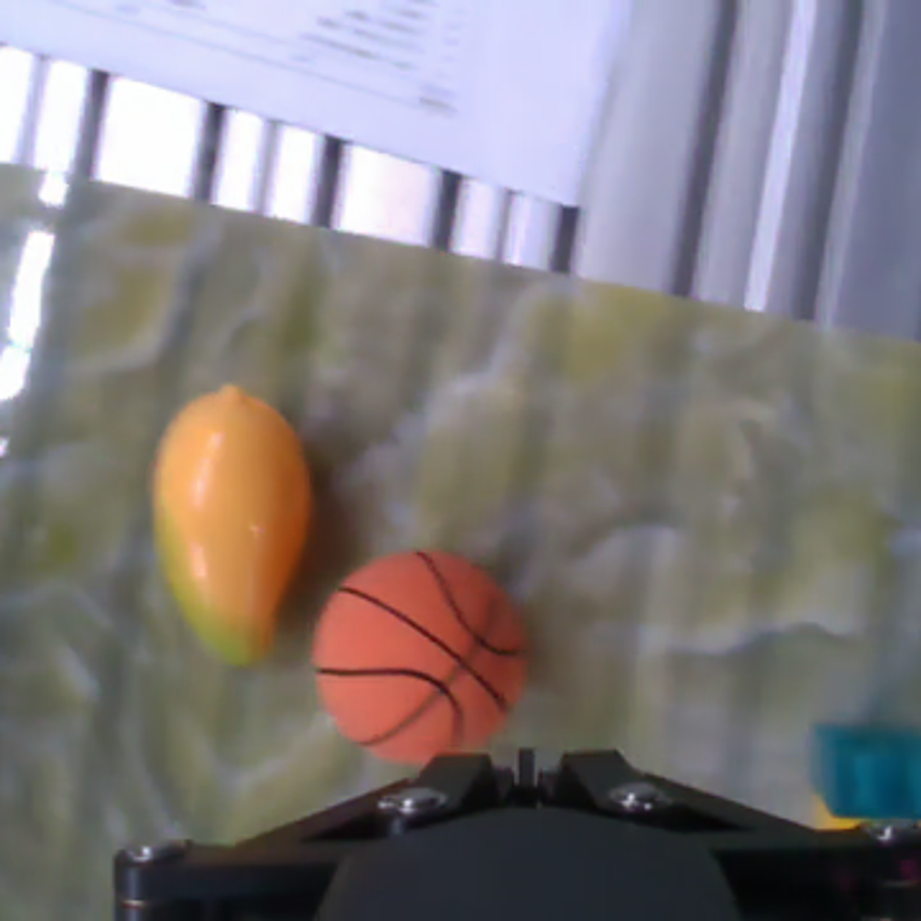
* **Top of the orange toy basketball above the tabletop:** 59 mm
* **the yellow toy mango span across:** 45 mm
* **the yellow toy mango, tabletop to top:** 32 mm
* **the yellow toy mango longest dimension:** 83 mm
